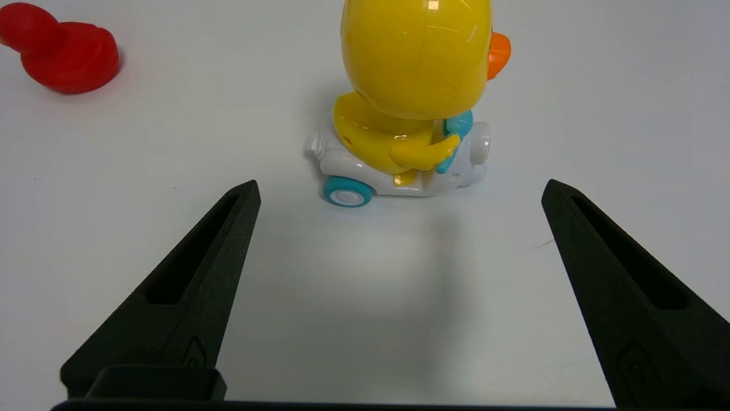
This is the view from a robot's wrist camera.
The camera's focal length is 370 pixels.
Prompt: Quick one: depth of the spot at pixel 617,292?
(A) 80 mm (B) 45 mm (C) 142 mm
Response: A

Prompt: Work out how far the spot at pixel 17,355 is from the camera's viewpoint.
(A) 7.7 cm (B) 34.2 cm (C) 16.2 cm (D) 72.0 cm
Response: C

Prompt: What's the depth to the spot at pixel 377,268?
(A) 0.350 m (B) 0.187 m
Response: B

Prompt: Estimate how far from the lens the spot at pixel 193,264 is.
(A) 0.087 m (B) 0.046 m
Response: A

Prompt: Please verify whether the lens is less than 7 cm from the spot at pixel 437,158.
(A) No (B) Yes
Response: A

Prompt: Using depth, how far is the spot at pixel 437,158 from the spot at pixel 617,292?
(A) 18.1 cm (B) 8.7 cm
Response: B

